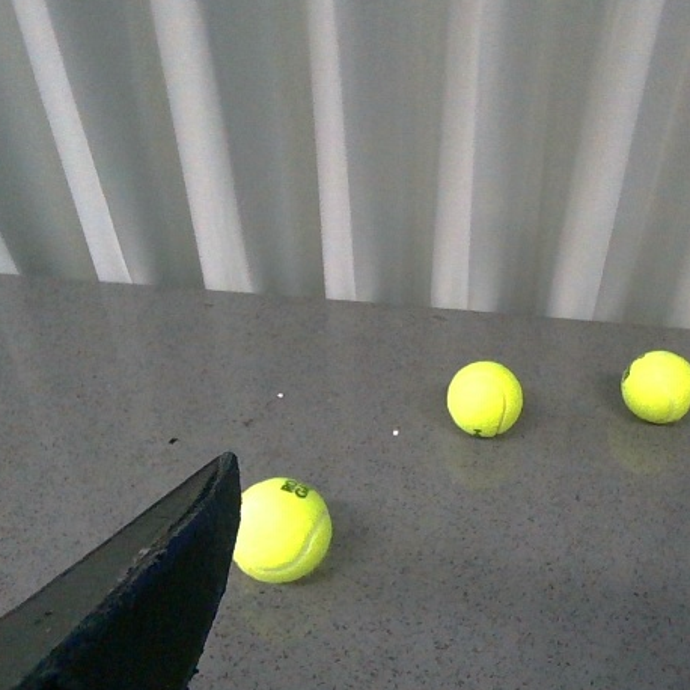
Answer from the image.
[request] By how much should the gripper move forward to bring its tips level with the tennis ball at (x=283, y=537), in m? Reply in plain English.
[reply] In the pointing direction, the distance still to close between the jaws and the tennis ball at (x=283, y=537) is 0.191 m.
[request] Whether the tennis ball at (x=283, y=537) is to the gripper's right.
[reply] nope
